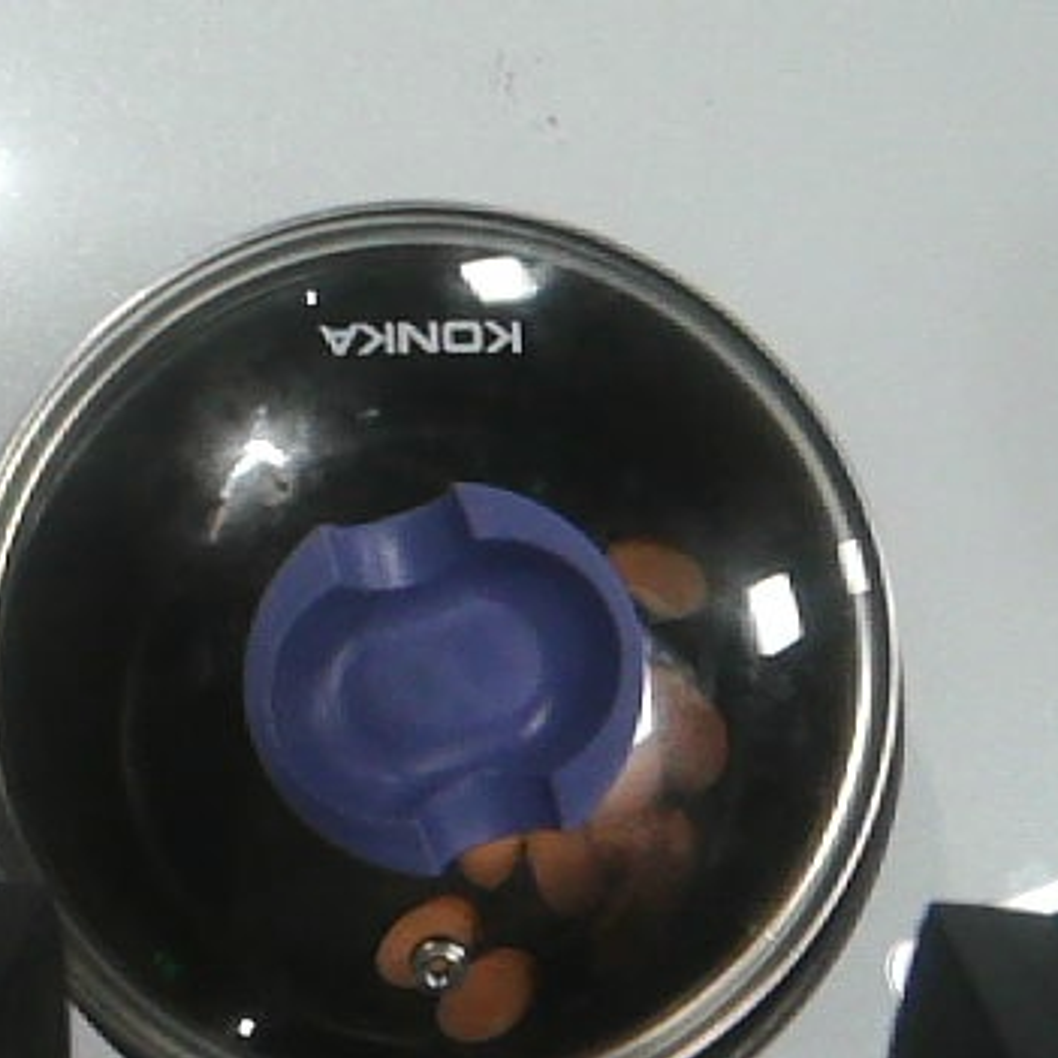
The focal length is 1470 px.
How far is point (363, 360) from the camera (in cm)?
27.6
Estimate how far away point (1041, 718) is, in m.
0.367
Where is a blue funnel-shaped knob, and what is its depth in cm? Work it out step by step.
Location: (447, 679)
Endpoints: (253, 746), (637, 610)
Size in the image = √((637 − 253)² + (746 − 610)²) = 407 px
Real size ≈ 6.2 cm
Distance = focal length × real size ÷ size in the image = 1470 × 6.2 ÷ 407 = 22.4 cm
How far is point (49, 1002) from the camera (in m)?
0.104
